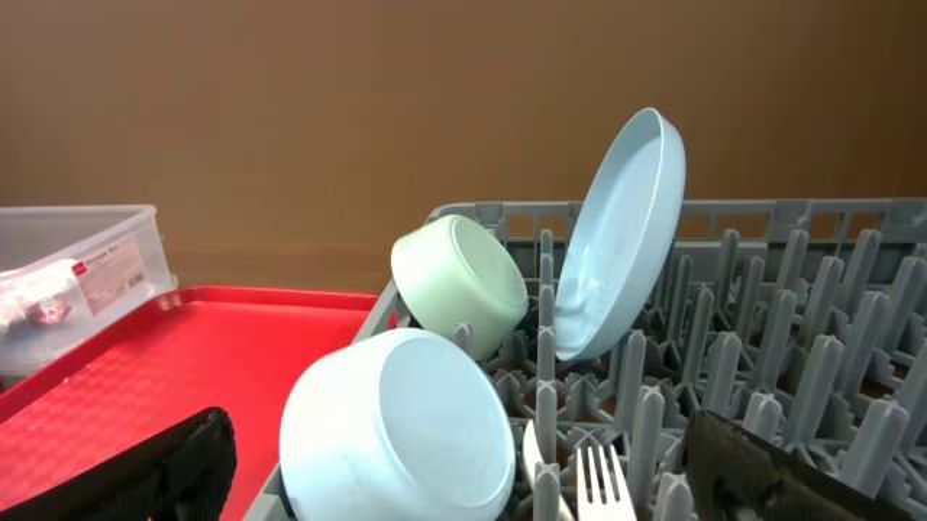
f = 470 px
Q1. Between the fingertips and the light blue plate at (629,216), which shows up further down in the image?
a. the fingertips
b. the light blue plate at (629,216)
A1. a

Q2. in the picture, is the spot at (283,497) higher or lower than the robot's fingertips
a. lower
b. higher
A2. a

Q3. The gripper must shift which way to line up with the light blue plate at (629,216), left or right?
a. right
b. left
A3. a

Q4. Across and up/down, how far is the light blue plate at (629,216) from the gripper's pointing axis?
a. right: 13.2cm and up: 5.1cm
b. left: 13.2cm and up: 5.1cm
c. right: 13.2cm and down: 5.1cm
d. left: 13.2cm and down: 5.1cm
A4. c

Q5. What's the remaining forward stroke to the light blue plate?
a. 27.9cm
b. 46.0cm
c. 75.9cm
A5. a

